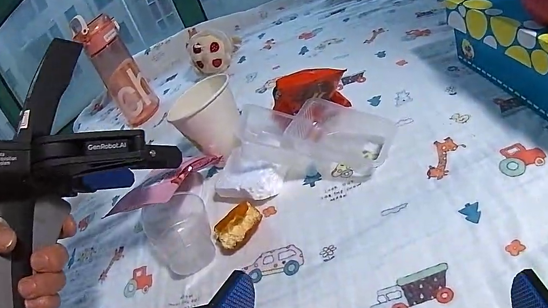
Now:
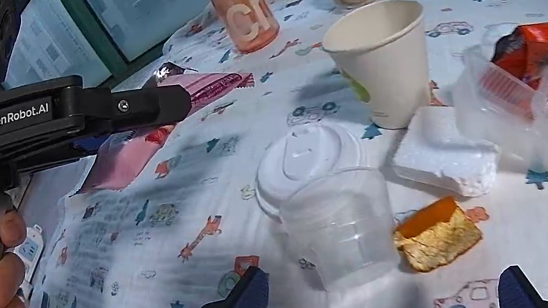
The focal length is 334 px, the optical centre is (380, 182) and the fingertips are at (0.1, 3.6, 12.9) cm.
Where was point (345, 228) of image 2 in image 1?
[186, 236]
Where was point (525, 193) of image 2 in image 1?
[301, 191]
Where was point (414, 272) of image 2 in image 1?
[230, 253]
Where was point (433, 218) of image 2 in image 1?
[234, 217]
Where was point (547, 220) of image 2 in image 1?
[314, 205]
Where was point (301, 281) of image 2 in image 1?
[169, 274]
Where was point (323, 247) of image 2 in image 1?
[175, 251]
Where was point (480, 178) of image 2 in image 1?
[262, 186]
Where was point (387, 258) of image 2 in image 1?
[211, 246]
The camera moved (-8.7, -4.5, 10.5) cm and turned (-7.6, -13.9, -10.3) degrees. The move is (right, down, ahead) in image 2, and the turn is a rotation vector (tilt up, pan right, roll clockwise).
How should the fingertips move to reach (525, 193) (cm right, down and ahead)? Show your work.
Match in image 1: (301, 191)
Lens distortion: too large to triangulate
Depth ≈ 19.7 cm
Right of the camera ≈ 9.2 cm
Down from the camera ≈ 0.7 cm
Offset = (right, down, depth) − fingertips = (9.2, 0.7, 19.7) − (0.1, 3.6, 12.9) = (9.1, -2.9, 6.8) cm
Would closing now pinch that exact spot? no
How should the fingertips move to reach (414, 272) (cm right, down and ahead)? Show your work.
Match in image 1: (230, 253)
Lens distortion: too large to triangulate
Depth ≈ 18.6 cm
Right of the camera ≈ 2.0 cm
Down from the camera ≈ 5.2 cm
Offset = (right, down, depth) − fingertips = (2.0, 5.2, 18.6) − (0.1, 3.6, 12.9) = (1.9, 1.6, 5.7) cm
Would closing now pinch that exact spot? no
